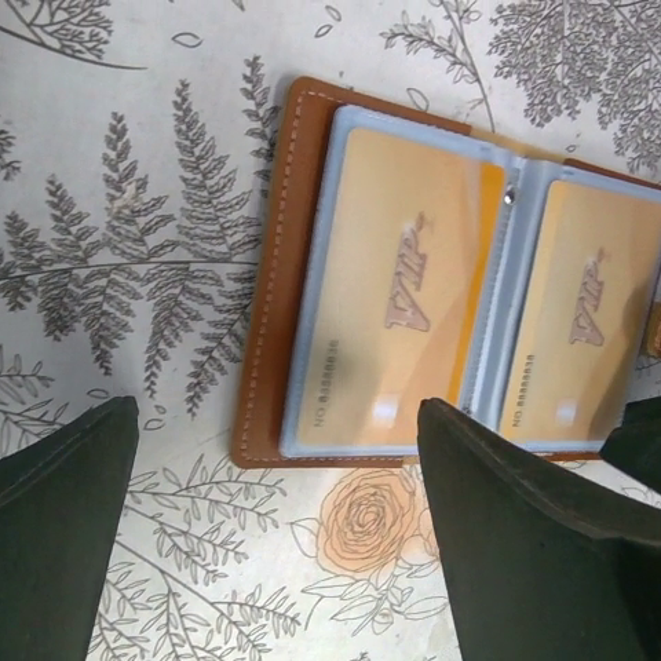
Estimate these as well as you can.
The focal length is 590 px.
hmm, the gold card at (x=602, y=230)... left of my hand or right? Right.
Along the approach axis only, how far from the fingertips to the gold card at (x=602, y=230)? About 7 cm.
